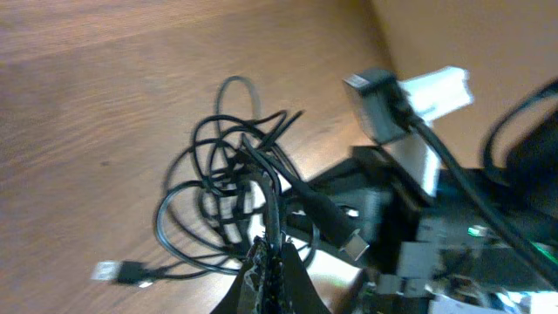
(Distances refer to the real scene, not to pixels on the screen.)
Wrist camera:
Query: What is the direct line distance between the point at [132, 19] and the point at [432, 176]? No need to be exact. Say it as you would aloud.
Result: Thirty-nine centimetres.
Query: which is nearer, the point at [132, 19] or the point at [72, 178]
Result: The point at [72, 178].
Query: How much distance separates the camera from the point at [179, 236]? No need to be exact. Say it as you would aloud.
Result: Thirty-seven centimetres.
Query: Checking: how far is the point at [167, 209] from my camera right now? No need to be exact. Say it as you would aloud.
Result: Thirty-six centimetres.
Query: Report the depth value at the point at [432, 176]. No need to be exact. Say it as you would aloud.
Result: Seventeen centimetres.
